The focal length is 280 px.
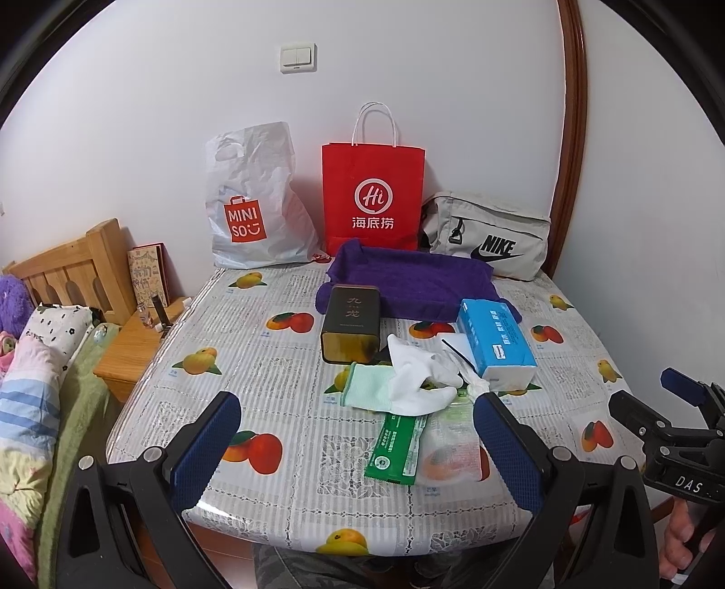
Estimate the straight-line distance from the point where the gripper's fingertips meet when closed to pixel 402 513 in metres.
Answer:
0.206

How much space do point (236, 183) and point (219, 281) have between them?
22.5cm

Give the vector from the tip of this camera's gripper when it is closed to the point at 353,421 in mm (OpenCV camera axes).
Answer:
(-5, 98, 197)

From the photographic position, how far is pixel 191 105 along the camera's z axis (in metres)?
0.499

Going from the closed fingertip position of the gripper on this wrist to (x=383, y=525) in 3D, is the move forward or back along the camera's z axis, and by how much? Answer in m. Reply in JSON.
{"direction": "forward", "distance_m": 0.093}

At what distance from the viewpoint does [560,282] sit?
756 millimetres

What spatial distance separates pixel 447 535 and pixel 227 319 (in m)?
0.480

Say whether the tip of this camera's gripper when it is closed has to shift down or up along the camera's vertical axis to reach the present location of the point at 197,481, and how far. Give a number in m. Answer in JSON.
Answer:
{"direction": "down", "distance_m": 0.018}

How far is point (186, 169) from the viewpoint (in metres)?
0.609

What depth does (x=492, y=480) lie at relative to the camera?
0.256m

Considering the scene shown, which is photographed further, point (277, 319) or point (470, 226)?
point (470, 226)

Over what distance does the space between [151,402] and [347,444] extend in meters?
0.295

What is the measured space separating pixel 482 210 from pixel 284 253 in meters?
0.482

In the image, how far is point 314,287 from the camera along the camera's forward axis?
566mm

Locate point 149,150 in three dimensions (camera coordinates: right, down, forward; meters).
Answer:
(-0.631, -0.496, 0.551)

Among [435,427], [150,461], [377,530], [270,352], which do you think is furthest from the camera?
[270,352]

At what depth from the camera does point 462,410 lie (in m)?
0.308

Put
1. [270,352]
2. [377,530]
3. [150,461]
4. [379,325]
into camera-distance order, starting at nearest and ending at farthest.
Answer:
[150,461], [377,530], [379,325], [270,352]

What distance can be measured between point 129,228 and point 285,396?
0.868 metres

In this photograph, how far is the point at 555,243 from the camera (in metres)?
0.736

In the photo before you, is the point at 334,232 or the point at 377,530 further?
the point at 334,232

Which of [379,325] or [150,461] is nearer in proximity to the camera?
[150,461]

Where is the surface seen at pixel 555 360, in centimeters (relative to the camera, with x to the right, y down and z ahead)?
(36.3, 8.5, 41.2)

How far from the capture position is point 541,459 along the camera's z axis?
0.202 feet

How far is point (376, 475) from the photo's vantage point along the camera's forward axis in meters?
0.267

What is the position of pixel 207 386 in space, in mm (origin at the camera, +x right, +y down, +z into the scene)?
(-217, 104, 352)

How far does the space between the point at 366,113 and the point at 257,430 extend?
2.350 ft
